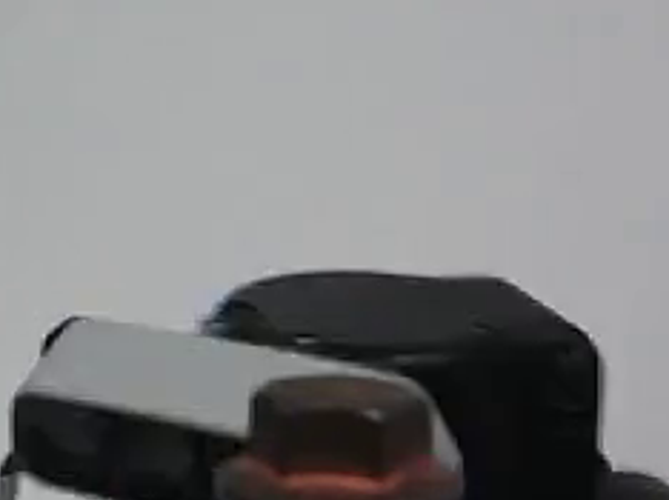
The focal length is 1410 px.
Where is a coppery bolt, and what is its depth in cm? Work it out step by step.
Position in the image: (318, 424)
Opposite edges: (253, 420), (430, 431)
Size in pixels = sqrt((430 - 253)**2 + (431 - 420)**2) = 177 px
True size ~ 1.4 cm
Distance = focal length * true size / size in pixels = 1410 * 1.4 / 177 = 11.2 cm
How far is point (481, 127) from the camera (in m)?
0.69
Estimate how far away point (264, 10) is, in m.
0.72
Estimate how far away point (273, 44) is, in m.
0.72
